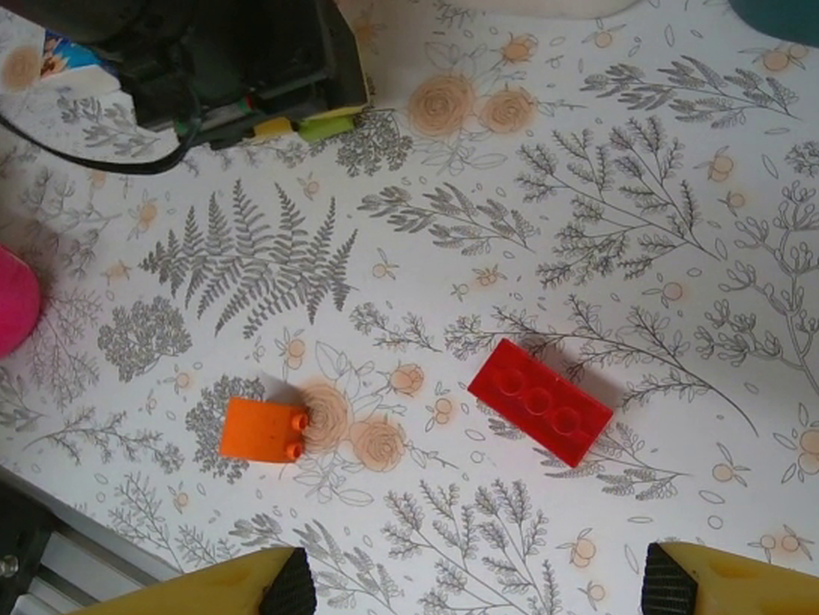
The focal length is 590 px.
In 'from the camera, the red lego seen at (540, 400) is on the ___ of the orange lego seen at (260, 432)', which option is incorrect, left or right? left
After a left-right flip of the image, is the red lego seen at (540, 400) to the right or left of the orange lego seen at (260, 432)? left
